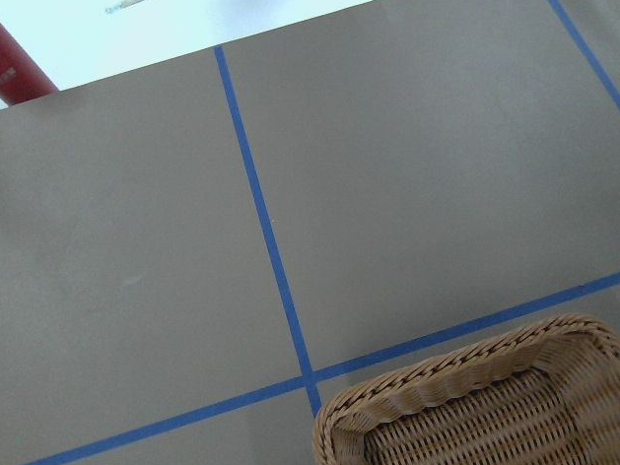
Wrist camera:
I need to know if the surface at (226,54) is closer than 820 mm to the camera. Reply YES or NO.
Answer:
YES
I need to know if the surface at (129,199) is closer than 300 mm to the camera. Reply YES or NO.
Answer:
NO
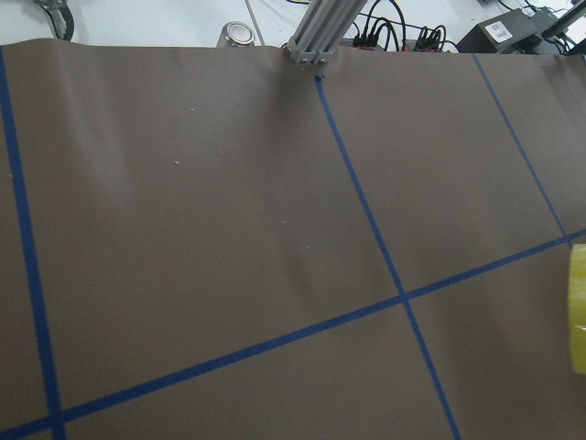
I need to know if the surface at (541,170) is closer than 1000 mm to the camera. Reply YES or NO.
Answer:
YES
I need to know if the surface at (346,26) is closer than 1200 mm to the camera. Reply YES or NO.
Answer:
YES
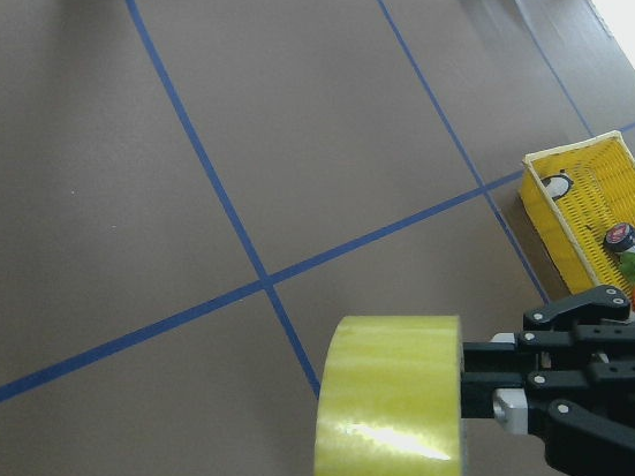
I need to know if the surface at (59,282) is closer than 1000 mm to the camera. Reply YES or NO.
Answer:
YES
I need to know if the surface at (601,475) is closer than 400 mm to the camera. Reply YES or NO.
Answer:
YES
